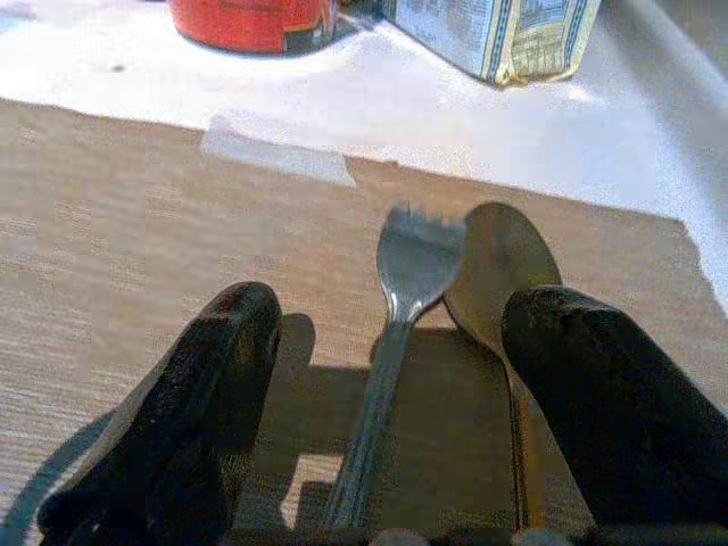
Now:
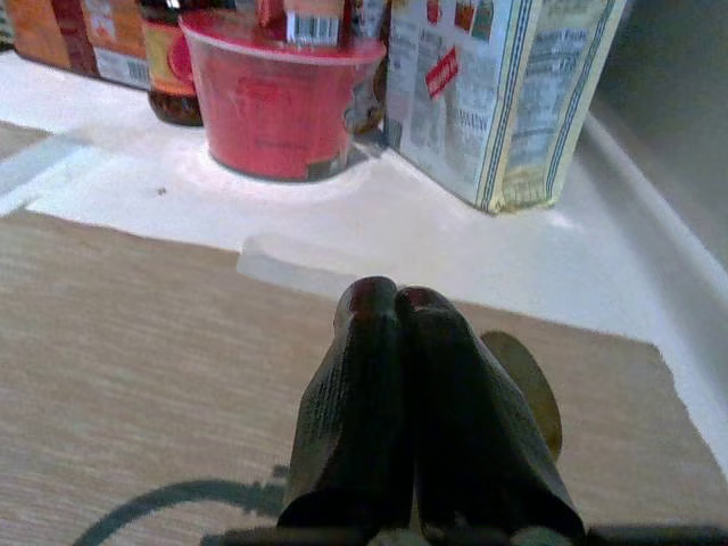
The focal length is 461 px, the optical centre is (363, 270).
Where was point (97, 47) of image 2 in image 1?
out of view
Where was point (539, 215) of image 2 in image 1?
[554, 88]
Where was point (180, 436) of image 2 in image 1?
[130, 320]
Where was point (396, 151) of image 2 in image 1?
[391, 23]
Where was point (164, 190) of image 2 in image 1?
[121, 68]
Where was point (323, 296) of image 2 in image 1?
[300, 173]
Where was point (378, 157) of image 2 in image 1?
[370, 30]
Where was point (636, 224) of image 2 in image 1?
[667, 91]
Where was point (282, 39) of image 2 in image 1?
out of view
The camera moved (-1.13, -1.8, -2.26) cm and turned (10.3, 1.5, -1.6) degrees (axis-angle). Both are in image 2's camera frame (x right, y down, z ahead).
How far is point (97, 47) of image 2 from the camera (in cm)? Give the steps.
In image 1: out of view, so can't triangulate
Estimated depth ≈ 39.1 cm
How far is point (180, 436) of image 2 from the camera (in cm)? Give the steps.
In image 1: (130, 320)
Lens distortion: small
With the camera's turn undone = (130, 320) rotated by (-10.3, -1.5, 1.6) degrees = (103, 401)
Shift in x = 103 - 180 = -77 px
Pixels from centre = 103 - 363 = -260 px
Depth = (focal length × move right - pixels from centre × move ahead) / shift = (461 × (-1.13) - (-260) × (-2.26)) / (-77) = (-520.93 - 587.6) / (-77) = -1108.53 / (-77) = 14.4 cm
